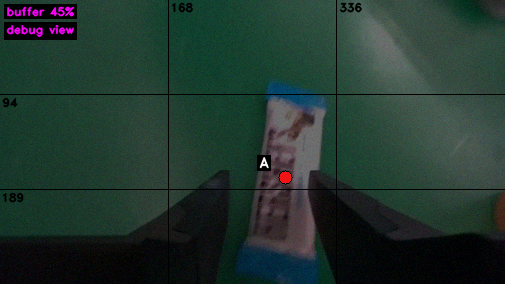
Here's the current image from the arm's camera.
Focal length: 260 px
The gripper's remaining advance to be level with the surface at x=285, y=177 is 1.1 centimeters.
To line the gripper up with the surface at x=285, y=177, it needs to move 0.5 centimeters to the right.
